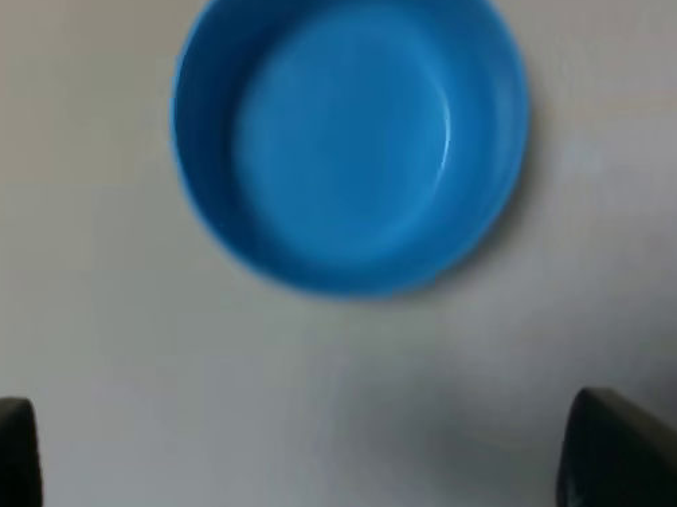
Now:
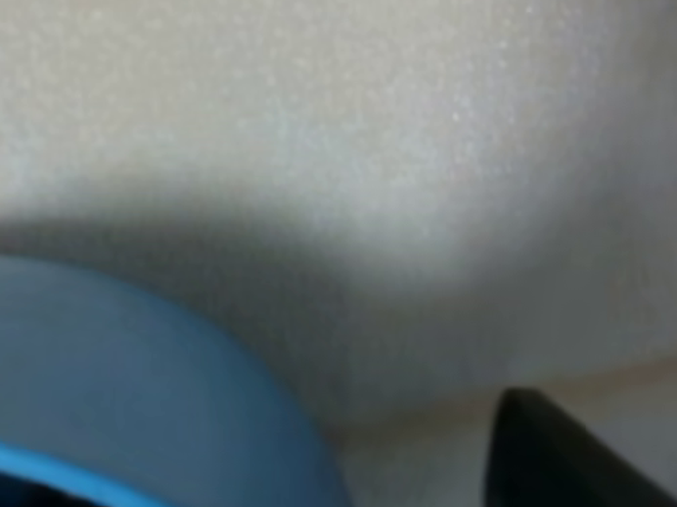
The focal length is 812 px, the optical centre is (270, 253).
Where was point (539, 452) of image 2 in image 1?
on the gripper
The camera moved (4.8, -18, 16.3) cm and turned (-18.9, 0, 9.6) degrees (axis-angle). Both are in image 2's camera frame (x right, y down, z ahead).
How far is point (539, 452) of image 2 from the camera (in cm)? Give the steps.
Same point in image 1: it moves with the camera, so can't triangulate
Depth by eye ≈ 10.0 cm
